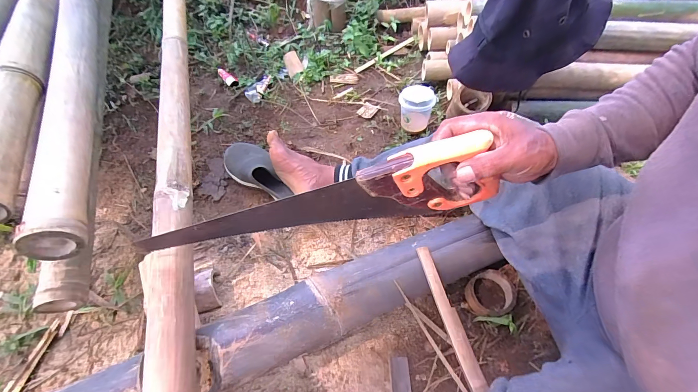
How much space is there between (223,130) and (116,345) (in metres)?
0.57

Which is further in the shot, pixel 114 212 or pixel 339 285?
pixel 114 212

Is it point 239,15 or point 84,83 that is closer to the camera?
point 84,83

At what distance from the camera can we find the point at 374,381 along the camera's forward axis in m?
0.54

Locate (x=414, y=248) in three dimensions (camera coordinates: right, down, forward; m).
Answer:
(0.109, 0.087, 0.528)

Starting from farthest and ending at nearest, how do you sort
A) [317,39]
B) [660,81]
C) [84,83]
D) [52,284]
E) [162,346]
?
1. [317,39]
2. [84,83]
3. [52,284]
4. [162,346]
5. [660,81]

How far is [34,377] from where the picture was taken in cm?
59.1

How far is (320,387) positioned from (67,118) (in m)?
0.62

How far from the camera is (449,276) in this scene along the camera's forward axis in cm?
54.4

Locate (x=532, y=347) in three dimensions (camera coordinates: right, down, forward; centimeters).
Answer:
(32.2, 26.6, 55.7)

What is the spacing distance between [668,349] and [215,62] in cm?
124.4

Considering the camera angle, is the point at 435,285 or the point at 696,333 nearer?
the point at 696,333

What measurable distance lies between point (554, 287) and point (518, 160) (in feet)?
0.77

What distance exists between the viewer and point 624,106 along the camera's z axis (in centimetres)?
32.7

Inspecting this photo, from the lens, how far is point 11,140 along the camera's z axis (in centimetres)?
47.7

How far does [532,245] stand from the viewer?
46.6 cm

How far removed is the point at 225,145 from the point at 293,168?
12.01 inches

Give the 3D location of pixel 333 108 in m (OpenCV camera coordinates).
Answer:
(-0.047, -0.261, 0.943)

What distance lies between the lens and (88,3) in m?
0.72

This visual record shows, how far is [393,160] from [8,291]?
2.971 ft

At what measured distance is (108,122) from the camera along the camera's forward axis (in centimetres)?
97.7

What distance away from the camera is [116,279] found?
68.4 centimetres

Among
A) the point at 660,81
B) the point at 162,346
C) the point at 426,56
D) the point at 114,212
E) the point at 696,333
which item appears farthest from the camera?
the point at 426,56
